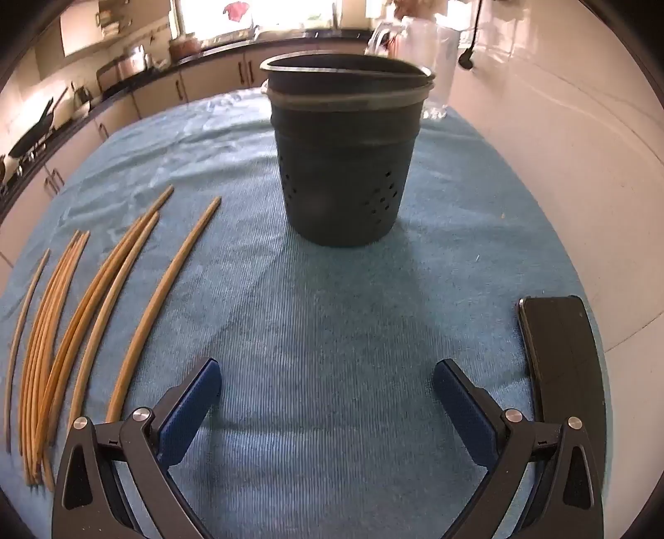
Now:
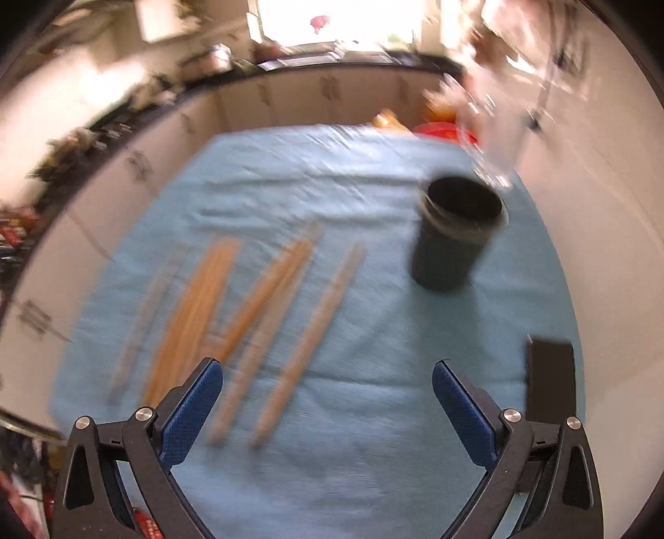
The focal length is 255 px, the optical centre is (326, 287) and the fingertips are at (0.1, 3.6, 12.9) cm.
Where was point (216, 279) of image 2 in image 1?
[60, 286]
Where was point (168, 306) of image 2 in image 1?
[27, 329]
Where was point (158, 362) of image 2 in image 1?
[20, 399]
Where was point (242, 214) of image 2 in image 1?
[104, 204]
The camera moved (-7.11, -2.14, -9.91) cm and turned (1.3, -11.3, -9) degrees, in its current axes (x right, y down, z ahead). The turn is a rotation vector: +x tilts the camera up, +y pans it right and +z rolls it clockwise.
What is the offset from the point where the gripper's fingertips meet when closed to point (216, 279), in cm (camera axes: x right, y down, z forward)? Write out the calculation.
Same point in image 1: (60, 286)
Lens distortion: too large to triangulate
Estimated depth ~ 27.0 cm
Right of the camera ~ -12.6 cm
Down from the camera ~ -0.9 cm
From the fingertips = (right, down, depth) - fingertips = (-12.6, -0.9, 27.0) - (0.1, 3.6, 12.9) = (-12.7, -4.5, 14.1) cm
If I closed now, would that point be between the fingertips? no
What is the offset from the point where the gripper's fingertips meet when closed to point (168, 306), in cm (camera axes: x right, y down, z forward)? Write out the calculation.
Same point in image 1: (27, 329)
Lens distortion: too large to triangulate
Estimated depth ~ 25.5 cm
Right of the camera ~ -18.5 cm
Down from the camera ~ 2.2 cm
From the fingertips = (right, down, depth) - fingertips = (-18.5, 2.2, 25.5) - (0.1, 3.6, 12.9) = (-18.6, -1.4, 12.6) cm
If I closed now, would that point be between the fingertips? no
